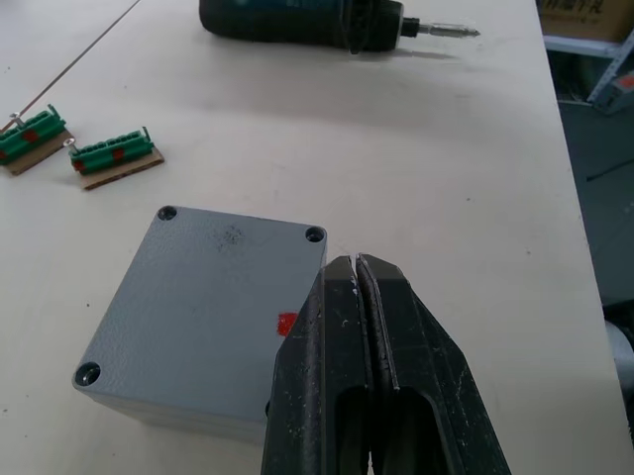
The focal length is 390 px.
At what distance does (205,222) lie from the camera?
156 mm

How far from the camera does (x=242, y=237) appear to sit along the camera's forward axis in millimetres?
152

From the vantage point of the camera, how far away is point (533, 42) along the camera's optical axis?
1.169 ft

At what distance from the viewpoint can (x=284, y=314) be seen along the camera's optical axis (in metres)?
0.134

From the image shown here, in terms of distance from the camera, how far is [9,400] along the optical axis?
6.67 inches

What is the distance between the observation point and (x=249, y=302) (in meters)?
0.136

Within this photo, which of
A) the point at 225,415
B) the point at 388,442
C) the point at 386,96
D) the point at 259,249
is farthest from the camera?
the point at 386,96

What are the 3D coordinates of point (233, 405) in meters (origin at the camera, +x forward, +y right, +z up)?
(0.117, -0.026, -0.051)

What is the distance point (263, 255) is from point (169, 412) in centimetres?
6.1

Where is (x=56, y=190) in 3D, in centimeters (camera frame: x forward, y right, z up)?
(23.9, -16.3, 2.9)

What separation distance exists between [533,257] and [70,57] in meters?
0.395

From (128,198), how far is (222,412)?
0.551ft

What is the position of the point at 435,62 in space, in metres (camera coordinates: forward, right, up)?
(0.334, 0.101, 0.150)

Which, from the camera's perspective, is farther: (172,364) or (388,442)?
(172,364)

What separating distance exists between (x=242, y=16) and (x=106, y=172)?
6.87 inches

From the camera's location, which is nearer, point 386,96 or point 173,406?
point 173,406

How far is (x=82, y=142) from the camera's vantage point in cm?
26.3

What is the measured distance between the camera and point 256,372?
0.122 meters

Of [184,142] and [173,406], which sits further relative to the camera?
[184,142]

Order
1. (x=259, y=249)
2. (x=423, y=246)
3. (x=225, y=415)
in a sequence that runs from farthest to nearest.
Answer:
(x=423, y=246) > (x=259, y=249) > (x=225, y=415)

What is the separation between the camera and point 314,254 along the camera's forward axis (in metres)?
0.149
